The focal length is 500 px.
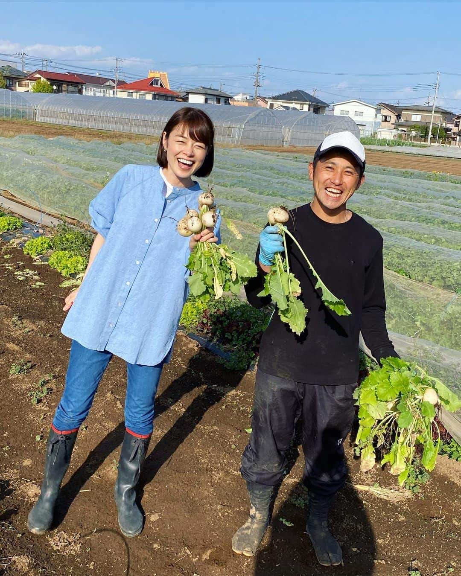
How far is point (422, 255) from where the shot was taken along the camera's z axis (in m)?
5.75

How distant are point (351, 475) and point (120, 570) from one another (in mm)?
1559

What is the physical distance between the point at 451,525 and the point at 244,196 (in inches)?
279

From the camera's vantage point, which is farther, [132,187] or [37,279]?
[37,279]

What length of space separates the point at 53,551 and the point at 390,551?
5.62 feet

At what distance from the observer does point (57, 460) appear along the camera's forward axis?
242 cm

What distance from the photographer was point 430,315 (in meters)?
4.38

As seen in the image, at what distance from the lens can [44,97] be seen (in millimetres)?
30781

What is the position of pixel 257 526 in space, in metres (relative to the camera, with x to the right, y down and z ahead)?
(0.13, 1.21, 2.52)

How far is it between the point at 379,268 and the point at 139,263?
109cm

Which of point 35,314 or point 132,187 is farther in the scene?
point 35,314

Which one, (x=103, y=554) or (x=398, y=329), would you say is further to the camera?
(x=398, y=329)

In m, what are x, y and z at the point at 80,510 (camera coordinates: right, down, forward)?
(-0.80, 1.18, 2.64)

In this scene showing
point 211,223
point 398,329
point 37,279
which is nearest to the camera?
point 211,223

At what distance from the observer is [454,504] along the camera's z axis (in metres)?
3.03

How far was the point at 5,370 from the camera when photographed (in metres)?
3.91

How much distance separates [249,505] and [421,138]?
6469 cm

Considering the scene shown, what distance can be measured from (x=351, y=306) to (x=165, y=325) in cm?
86

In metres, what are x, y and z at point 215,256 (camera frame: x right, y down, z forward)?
(-0.06, -0.13, 2.12)

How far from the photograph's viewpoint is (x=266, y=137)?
26188 mm

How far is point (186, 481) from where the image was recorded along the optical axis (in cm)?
295

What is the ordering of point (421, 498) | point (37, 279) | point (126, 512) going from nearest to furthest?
point (126, 512), point (421, 498), point (37, 279)

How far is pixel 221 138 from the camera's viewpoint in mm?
24812
